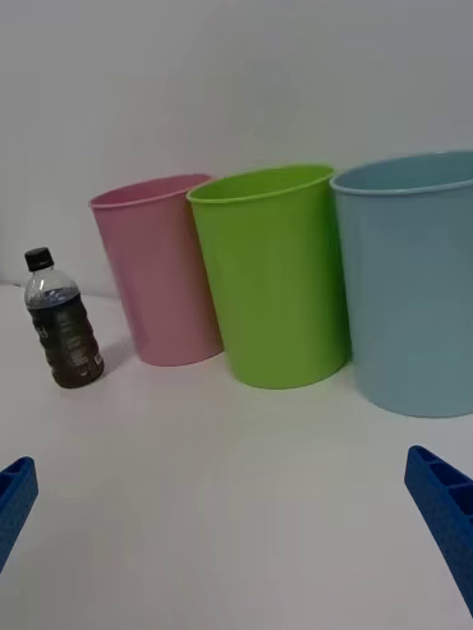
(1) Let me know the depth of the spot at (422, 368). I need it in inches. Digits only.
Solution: 17.4
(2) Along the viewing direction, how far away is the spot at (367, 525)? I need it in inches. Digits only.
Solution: 14.6
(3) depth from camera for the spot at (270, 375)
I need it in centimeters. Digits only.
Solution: 54.9
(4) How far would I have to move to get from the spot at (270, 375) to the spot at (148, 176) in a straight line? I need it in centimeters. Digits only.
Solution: 34.4
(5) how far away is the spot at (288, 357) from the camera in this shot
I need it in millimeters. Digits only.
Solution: 533
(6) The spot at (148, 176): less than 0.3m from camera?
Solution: no
